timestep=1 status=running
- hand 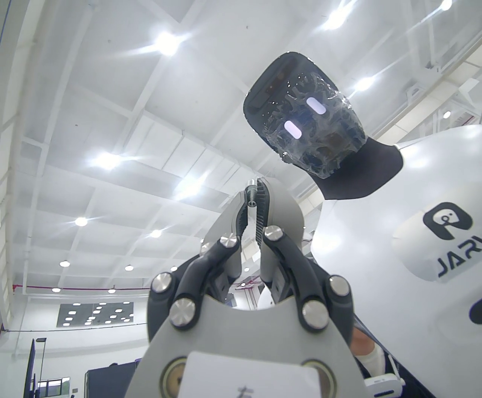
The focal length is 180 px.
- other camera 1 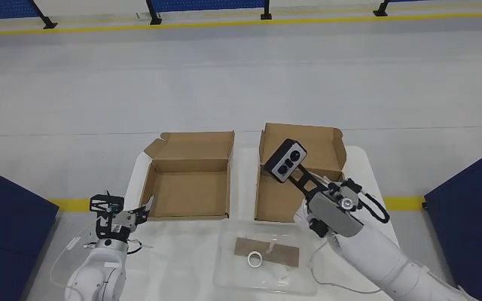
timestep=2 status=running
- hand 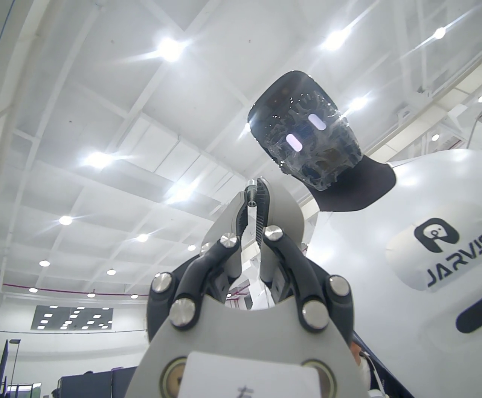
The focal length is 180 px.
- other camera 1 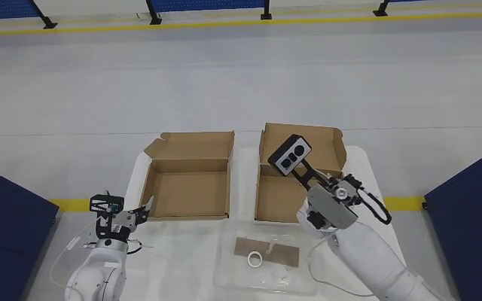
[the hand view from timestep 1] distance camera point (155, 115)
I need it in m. It's roughly 3.47m from the lens.
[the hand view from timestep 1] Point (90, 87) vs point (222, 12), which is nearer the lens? Point (222, 12) is closer to the camera.
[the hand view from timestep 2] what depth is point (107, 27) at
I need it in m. I'd estimate 2.55m.
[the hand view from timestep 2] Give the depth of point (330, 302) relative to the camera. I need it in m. Its depth is about 0.06m.
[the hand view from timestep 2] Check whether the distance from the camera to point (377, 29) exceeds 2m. yes
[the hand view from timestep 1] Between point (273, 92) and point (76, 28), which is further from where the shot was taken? That would be point (76, 28).
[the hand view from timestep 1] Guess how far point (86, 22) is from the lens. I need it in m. Approximately 2.54m.
